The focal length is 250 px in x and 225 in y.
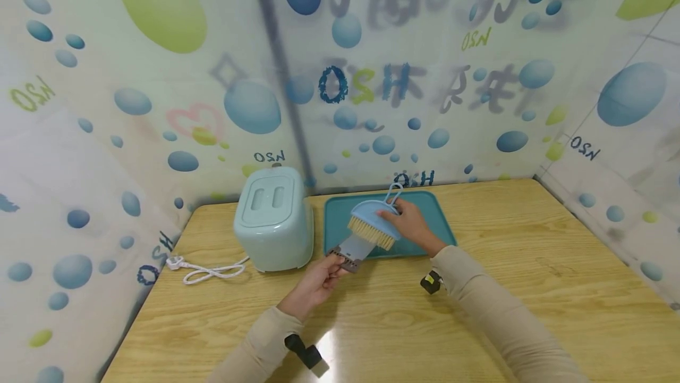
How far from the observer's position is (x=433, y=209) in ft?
2.101

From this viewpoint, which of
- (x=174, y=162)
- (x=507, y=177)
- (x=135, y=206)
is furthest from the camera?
(x=507, y=177)

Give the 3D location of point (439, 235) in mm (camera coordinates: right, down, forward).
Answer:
(216, 112, 578)

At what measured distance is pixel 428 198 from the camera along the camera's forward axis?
0.677 m

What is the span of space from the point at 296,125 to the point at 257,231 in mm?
282

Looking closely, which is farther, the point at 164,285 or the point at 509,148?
the point at 509,148

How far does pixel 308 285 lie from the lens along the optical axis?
1.377 feet

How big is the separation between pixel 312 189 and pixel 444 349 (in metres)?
0.506

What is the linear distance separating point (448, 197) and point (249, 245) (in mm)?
527

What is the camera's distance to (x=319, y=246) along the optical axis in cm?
59.3

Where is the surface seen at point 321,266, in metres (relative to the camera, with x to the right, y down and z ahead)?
(-0.041, 0.147, 0.443)

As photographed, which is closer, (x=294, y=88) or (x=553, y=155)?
(x=294, y=88)

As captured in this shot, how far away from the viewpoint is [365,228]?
545mm

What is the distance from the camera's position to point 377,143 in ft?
2.138

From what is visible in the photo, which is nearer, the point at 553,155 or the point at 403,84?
the point at 403,84

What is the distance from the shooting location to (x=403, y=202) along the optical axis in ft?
1.608

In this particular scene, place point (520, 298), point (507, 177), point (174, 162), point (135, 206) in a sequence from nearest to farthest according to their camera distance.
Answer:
point (520, 298) → point (135, 206) → point (174, 162) → point (507, 177)

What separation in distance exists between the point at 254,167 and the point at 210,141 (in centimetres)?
12.1

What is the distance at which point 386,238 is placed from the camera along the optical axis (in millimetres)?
531

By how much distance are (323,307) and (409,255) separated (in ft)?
0.705

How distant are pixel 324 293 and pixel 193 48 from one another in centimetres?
54.2

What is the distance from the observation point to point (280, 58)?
18.80 inches

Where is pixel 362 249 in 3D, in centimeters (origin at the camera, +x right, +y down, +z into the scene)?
(3.4, 13.2, 51.0)
